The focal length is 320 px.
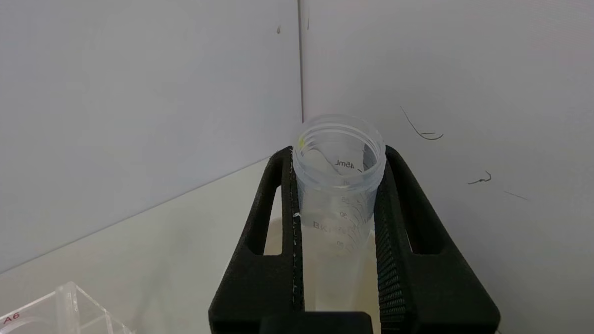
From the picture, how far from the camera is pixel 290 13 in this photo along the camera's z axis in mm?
249

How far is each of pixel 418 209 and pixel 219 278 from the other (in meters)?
0.179

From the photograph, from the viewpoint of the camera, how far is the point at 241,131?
0.953 ft

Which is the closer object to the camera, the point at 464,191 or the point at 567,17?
the point at 567,17

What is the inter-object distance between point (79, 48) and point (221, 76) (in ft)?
0.295

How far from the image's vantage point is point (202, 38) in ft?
0.738

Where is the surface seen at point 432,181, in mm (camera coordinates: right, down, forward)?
(84, 9, 197)

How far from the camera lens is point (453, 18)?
5.63 inches

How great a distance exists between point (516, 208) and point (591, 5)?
0.089 m

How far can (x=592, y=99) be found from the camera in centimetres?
10.9

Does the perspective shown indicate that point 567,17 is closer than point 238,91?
Yes

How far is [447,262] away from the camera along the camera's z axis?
7.8 centimetres

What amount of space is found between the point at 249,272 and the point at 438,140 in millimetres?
141

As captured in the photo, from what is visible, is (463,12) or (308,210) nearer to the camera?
(308,210)

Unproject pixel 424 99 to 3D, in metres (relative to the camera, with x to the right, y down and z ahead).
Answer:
(0.071, -0.038, 0.177)

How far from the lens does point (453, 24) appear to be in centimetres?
14.4

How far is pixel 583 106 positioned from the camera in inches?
4.42
